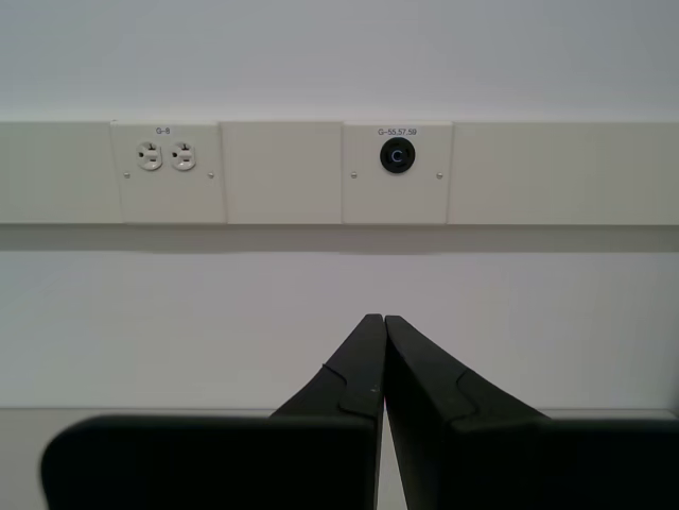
- ok so the surface at (216, 97) and the surface at (308, 322), which one is further away from the camera in this shot
Use a full sentence.
- In terms of distance to the camera, between the surface at (216, 97) and the surface at (308, 322) the larger belongs to the surface at (308, 322).
- Give me the depth of the surface at (19, 62). Use a full sentence.
- From the lens, the surface at (19, 62) is about 47 centimeters away.
- distance camera the surface at (386, 22)
Use a full sentence.
- The distance from the camera to the surface at (386, 22) is 46 centimeters.
- What depth would a depth sensor at the camera report for the surface at (397, 148)? Use a full sentence.
- The camera depth at the surface at (397, 148) is 47 centimeters.
